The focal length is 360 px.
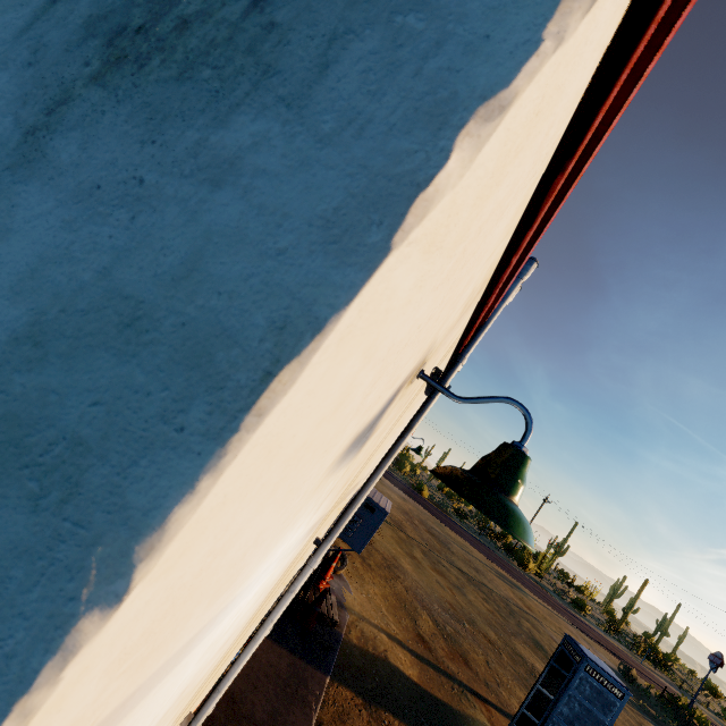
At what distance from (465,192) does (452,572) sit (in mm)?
21856

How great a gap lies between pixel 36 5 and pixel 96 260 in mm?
492

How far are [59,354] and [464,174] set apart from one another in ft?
1.78

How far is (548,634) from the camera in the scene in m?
19.7

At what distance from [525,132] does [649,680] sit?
42.7 m

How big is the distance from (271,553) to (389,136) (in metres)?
1.17

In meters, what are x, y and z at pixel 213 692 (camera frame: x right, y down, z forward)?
(-0.89, 1.96, 2.16)

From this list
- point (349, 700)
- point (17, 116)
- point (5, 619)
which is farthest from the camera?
point (349, 700)

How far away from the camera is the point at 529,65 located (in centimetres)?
45

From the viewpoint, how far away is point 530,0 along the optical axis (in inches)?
18.4

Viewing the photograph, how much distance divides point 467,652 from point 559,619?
68.4 feet

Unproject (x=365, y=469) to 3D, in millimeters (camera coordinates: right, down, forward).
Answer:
(22, 822, 2812)

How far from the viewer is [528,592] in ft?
91.2

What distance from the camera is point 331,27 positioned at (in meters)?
0.50

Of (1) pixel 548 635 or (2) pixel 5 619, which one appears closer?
(2) pixel 5 619

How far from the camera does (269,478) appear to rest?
57 centimetres

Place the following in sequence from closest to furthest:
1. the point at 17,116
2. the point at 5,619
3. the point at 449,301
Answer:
the point at 5,619
the point at 17,116
the point at 449,301

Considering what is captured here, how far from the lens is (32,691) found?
0.35 meters

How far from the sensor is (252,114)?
1.57 ft

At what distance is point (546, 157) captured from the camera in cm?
93

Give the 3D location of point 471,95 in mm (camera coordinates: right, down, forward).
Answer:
(133, -328, 446)

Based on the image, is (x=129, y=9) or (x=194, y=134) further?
(x=129, y=9)
